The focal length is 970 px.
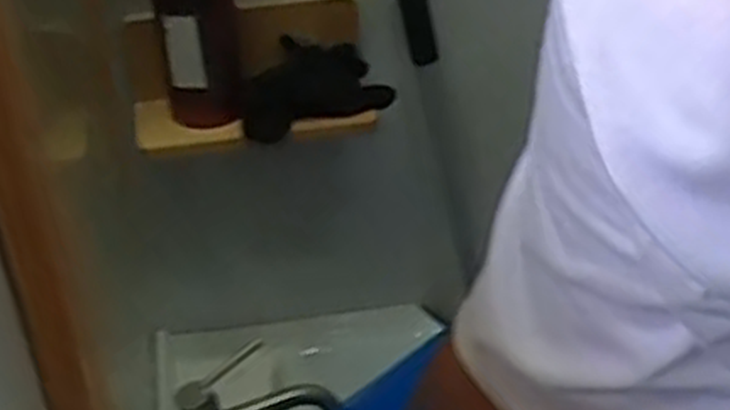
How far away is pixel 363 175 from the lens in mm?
1134

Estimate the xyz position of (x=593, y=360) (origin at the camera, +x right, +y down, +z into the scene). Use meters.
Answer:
(0.075, 0.051, 0.318)

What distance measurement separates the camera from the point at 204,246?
1059mm

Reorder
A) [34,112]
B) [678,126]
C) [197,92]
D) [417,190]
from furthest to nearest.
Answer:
[417,190] → [197,92] → [34,112] → [678,126]

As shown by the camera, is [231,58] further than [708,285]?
Yes

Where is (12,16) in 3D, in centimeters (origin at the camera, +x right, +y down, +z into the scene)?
(-25.9, -13.8, 72.0)

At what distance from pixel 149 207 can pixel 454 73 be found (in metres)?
0.34

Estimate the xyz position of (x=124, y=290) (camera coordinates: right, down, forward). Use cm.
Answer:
(-25.8, 9.2, 103.4)

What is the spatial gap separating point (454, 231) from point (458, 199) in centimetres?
9.1

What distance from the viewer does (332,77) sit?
3.148ft

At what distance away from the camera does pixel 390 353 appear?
1201 millimetres

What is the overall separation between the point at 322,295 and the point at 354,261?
0.06m

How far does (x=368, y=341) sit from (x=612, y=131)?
3.215 feet

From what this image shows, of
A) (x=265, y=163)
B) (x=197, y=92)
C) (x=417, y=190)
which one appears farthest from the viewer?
(x=417, y=190)

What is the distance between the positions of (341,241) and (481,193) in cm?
18.2

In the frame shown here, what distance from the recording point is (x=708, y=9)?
22.1 cm

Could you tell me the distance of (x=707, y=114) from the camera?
222mm

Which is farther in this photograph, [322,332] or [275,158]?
[322,332]

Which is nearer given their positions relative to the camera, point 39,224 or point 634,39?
point 634,39

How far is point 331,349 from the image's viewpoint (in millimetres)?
1180

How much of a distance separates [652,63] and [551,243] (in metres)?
0.09

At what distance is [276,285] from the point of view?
3.756 feet

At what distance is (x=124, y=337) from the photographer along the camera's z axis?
3.570 feet
